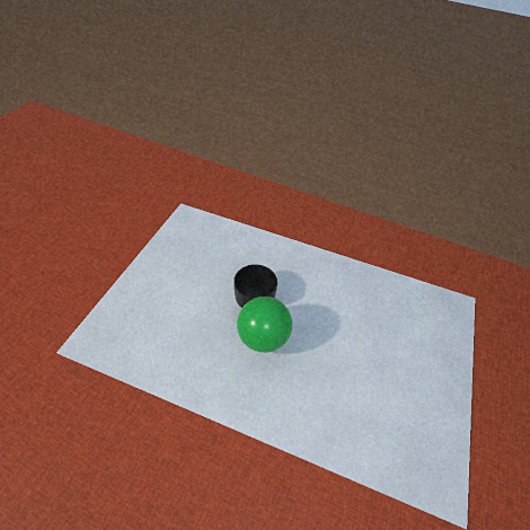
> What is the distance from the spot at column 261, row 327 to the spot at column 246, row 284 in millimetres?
118
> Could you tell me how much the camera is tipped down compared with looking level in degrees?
50
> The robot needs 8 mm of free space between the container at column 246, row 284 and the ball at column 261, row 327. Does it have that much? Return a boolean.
False
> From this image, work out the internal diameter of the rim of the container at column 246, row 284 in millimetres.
54
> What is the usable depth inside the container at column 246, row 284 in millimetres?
30
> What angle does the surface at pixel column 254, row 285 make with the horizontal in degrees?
2
